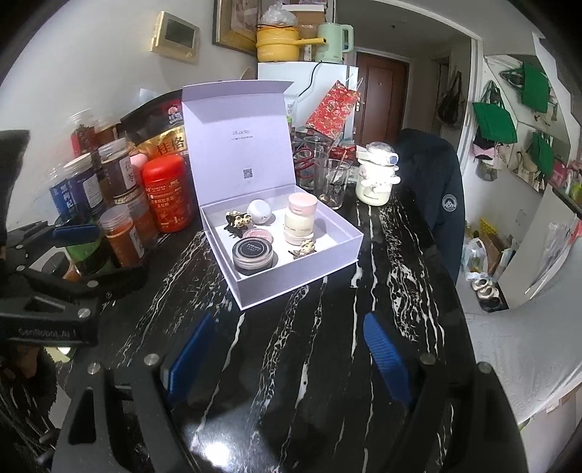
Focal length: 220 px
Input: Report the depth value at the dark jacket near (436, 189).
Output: 55.0 centimeters
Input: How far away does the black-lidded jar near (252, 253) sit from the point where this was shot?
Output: 35.1 centimeters
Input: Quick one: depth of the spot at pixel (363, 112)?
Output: 322.1 centimeters
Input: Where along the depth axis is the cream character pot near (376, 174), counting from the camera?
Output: 49.7 centimeters
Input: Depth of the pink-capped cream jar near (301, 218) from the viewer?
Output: 38.0 centimeters
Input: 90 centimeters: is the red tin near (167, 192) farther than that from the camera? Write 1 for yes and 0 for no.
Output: 0
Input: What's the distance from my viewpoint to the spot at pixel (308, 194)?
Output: 39.2 centimeters
